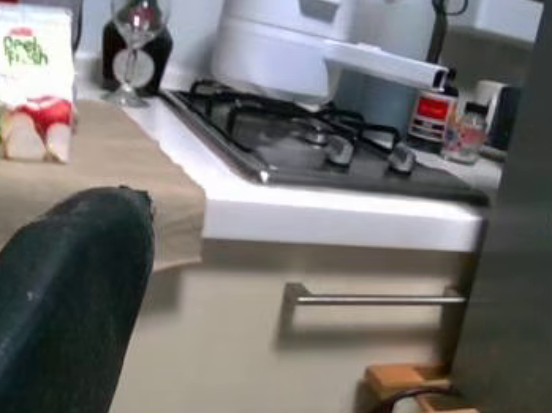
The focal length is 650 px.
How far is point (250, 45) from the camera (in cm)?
85.4
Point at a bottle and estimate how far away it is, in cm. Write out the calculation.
Pixel: (468, 127)
Edges: (447, 126), (485, 138)
Span in the image = sqrt((485 - 447)^2 + (138 - 126)^2) = 40 px
Actual span: about 6.1 cm
Depth = focal length * actual span / span in the image = 650 * 6.1 / 40 = 99.1 cm
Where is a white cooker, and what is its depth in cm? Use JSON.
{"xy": [285, 46], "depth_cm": 85.0}
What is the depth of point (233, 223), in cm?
53.2
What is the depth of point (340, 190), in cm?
62.0
